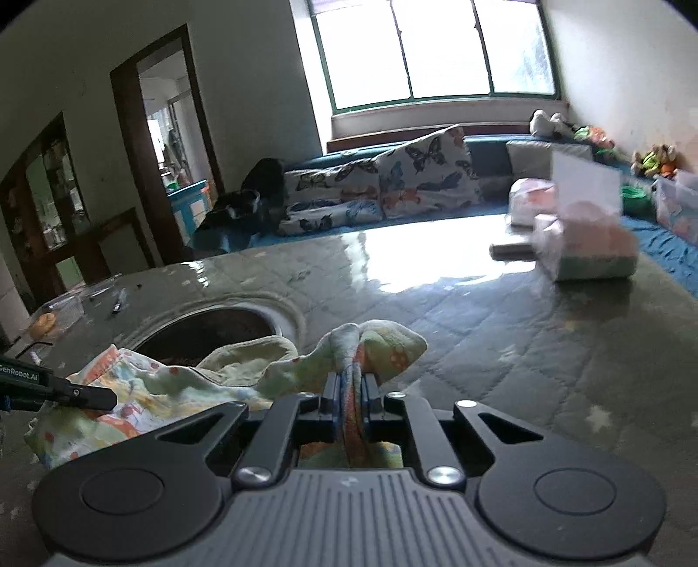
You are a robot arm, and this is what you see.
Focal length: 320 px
Report the point-to-point distance between the spot at (203, 328) and the spot at (155, 168). Report lengths in metres. Just the number.
Answer:
2.72
closer to camera: the spot at (204, 162) or the spot at (89, 223)?
Answer:
spot at (89, 223)
Judging from the image, how far is the spot at (204, 162) from the spot at (262, 104)? Report lengths in metres. Just the number.
Answer:
2.51
Give me the direct distance from the spot at (557, 95) to the spot at (148, 190). Report lengths in metres. Just the number.
Answer:
3.67
Is the spot at (148, 190) nearer to the camera than the spot at (203, 328), or the other way round?
Answer:
spot at (203, 328)
Find the distance between the spot at (557, 95) and the camera. Report lengths in metres. Just the number.
Answer:
1.97
i need the depth for the spot at (155, 168)
Report lengths in metres. Just the number.
Answer:
2.29
What depth would a depth sensor at the camera report for the spot at (262, 104)? Report lengths in metres. Just the number.
Answer:
1.82
